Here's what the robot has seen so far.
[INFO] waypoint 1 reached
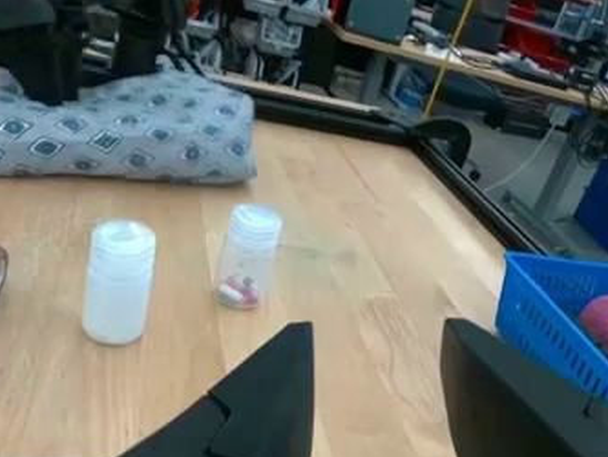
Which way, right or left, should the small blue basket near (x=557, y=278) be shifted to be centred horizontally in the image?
Left.
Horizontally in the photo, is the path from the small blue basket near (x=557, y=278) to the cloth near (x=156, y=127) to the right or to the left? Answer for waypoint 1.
Left.
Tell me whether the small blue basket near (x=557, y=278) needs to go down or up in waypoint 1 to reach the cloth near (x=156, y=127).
Up.
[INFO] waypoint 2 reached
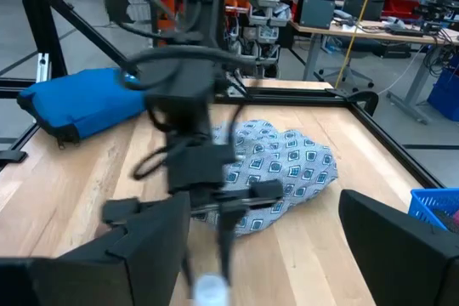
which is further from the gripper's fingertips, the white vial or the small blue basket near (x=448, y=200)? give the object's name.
The small blue basket.
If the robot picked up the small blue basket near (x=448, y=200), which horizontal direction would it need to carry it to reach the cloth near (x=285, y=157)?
Left.
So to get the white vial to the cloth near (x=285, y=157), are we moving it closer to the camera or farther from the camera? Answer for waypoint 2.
Farther.
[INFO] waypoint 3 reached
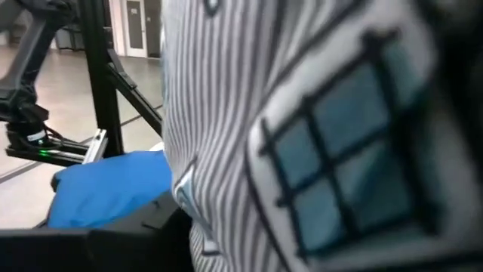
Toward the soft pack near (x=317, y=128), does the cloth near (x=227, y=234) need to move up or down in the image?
Up.
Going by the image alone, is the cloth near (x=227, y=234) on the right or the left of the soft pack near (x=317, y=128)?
Left.
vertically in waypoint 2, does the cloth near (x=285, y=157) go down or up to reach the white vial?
Down.
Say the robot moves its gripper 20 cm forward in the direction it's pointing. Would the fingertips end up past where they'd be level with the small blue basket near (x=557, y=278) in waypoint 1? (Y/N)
N.
